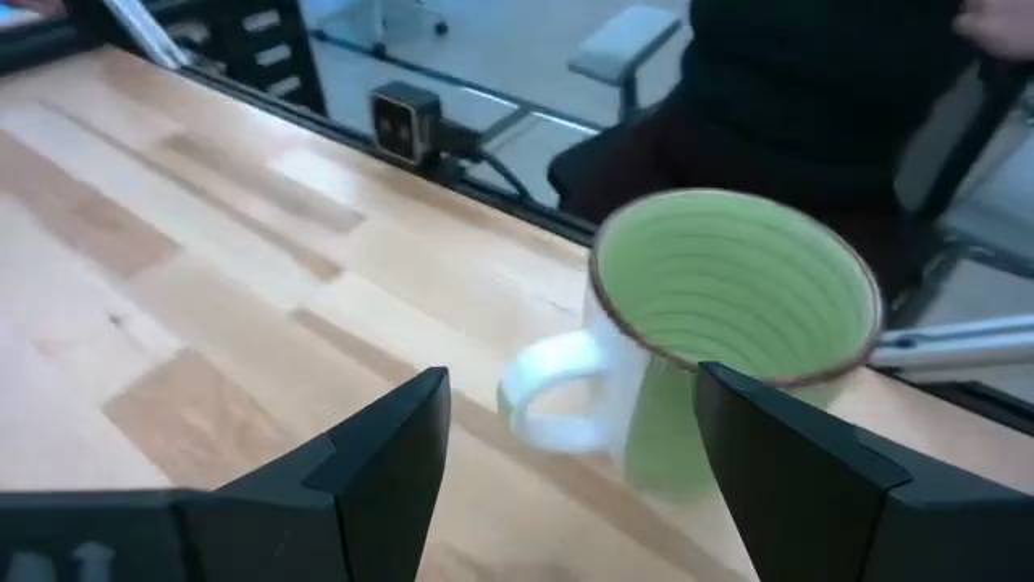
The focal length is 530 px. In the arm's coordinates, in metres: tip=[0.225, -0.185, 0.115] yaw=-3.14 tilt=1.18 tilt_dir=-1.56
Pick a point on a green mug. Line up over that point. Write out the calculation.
Green mug: pixel (729, 340)
Going straight down, the gripper lands: below the image
Error right in the image ≈ 0.066 m
Error up in the image ≈ 0.068 m
Image right, in the arm's axes = (cos(yaw), sin(yaw)) = (cos(-3.14), sin(-3.14)) = (-1.000, -0.002)
Image up, in the arm's axes = (-sin(yaw), cos(yaw)) = (0.002, -1.000)
Move = error right × image right + error up × image up = 0.066 × (-1.000, -0.002) + 0.068 × (0.002, -1.000) = (-0.066, -0.068) m
Target = tip + move = (0.225, -0.185) + (-0.066, -0.068) = (0.159, -0.253) m
Length of the move = √((-0.066)² + (-0.068)²) = 0.095 m
Lined up before the move (within 0.02 m)? 0.095 ≥ 0.02, so no
